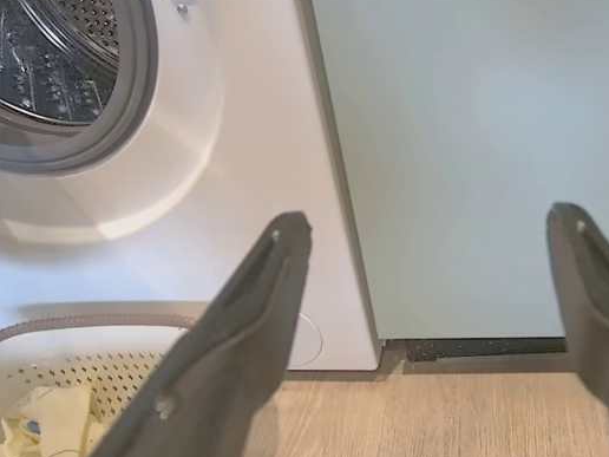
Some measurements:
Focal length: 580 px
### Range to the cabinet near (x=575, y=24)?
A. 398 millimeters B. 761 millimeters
A

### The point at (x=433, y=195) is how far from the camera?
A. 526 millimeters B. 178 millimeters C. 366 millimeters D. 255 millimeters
A

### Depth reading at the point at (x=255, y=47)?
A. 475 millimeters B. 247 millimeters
A

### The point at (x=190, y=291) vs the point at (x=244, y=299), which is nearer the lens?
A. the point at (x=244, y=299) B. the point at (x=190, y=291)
A

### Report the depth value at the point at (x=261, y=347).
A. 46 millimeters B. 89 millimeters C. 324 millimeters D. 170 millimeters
B

